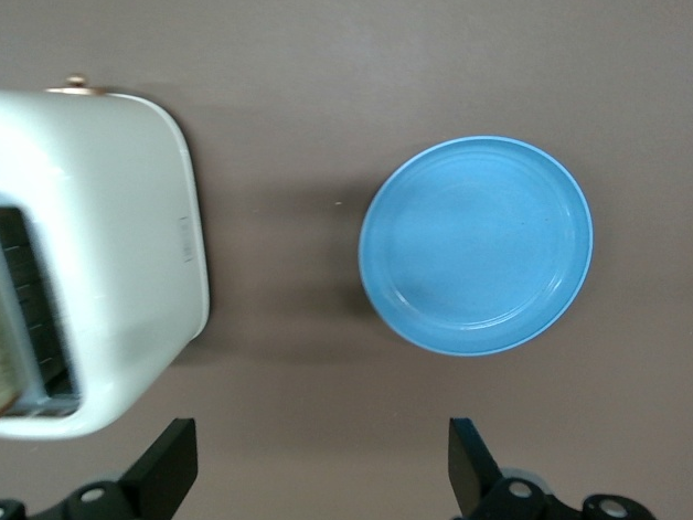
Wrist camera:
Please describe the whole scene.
A round blue plate lies empty on a plain grey-brown surface. To its left is a glossy white toaster, partly cut off by the edge of the photo. Two black gripper fingers reach in from the bottom.
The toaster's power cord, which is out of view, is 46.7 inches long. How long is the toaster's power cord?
The power cord is 46.7 inches long.
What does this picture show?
It shows a view from above of an empty blue plate and part of a white toaster on a plain surface, with black gripper fingers at the bottom.
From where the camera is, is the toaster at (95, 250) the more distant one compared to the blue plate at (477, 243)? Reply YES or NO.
NO
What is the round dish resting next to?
A white toaster
